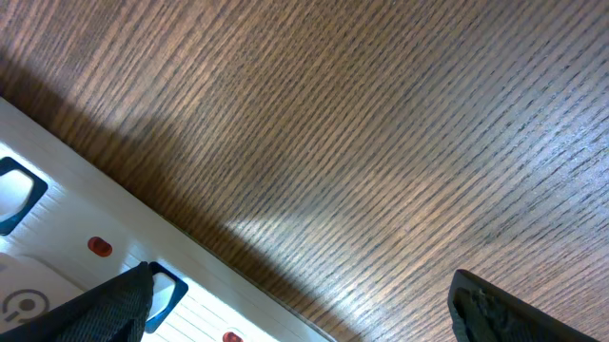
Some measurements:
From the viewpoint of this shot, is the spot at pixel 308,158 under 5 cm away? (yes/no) no
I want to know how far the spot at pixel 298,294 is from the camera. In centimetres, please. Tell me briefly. The depth of the spot at pixel 298,294 is 12.3 cm.
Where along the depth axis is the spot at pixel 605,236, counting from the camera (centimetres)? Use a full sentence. The range from the camera to the spot at pixel 605,236 is 10.7 cm.
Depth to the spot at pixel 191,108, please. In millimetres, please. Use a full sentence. The spot at pixel 191,108 has a depth from the camera of 103 mm.
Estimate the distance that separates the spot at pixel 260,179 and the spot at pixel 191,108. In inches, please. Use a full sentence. The segment joining the spot at pixel 260,179 and the spot at pixel 191,108 has a length of 1.3 in.
